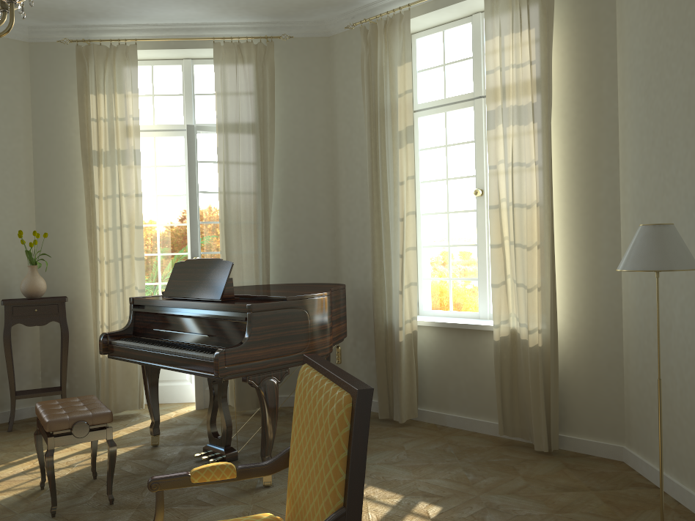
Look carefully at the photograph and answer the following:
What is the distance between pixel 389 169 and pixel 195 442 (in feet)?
8.89

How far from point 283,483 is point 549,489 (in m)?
1.63

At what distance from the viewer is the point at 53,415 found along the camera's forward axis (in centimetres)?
377

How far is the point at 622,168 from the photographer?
4.27 m

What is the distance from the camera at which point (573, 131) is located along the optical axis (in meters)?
4.52

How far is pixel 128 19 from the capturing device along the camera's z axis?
587 centimetres

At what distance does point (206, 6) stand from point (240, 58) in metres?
0.54

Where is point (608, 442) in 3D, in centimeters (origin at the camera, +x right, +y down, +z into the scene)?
(178, 124, 442)

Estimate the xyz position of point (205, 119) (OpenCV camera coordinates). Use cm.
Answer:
(-140, -139, 645)

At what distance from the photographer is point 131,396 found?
19.9ft

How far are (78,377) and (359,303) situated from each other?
2.74 metres

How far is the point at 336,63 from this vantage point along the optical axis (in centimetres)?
610

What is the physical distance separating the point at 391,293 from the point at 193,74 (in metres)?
2.97

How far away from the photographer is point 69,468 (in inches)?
179

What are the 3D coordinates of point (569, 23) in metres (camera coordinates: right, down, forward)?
(1.55, -1.65, 4.52)

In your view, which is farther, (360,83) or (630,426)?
(360,83)

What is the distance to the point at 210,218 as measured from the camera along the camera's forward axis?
6.24 metres

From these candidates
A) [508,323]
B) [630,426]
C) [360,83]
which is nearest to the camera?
[630,426]

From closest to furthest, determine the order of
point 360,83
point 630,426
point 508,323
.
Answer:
point 630,426, point 508,323, point 360,83

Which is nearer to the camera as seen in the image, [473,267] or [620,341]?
[620,341]

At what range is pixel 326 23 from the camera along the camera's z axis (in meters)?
6.05

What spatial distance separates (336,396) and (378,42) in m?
4.29

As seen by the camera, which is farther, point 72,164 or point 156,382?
point 72,164
